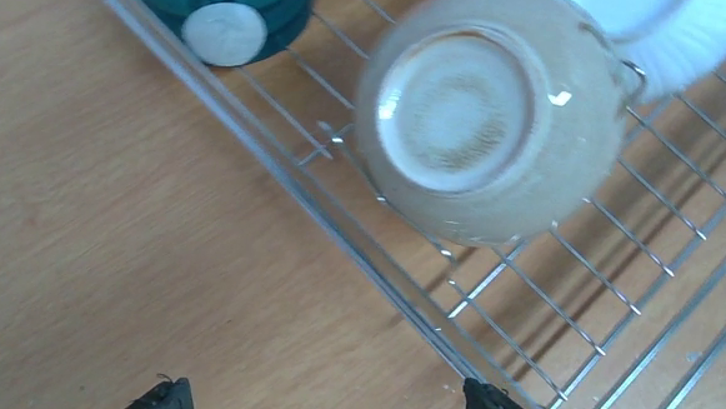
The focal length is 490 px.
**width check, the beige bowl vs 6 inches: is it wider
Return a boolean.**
false

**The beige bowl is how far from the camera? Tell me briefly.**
Somewhere near 6.5 inches.

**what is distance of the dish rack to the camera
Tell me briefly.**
It's roughly 10.5 inches from the lens.

